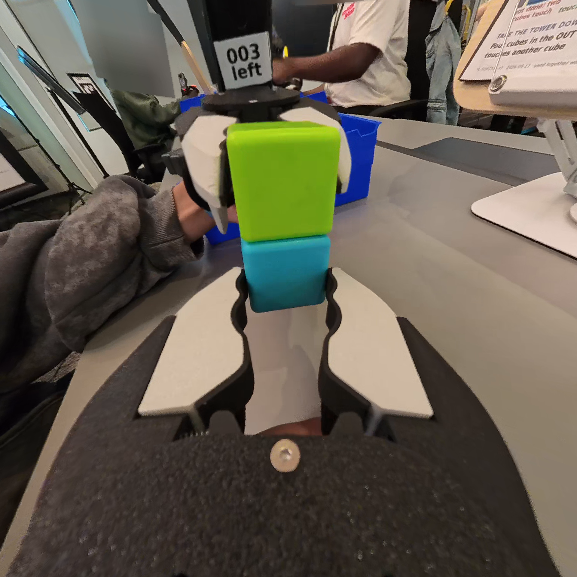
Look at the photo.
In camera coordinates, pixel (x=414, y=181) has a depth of 40.2 centimetres.
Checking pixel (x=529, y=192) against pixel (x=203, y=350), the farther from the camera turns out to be pixel (x=529, y=192).
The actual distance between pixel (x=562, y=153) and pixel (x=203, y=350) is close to 39.5 centimetres.
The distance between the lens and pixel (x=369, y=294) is 10.3 centimetres.
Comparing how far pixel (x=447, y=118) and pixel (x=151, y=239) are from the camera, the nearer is pixel (x=151, y=239).
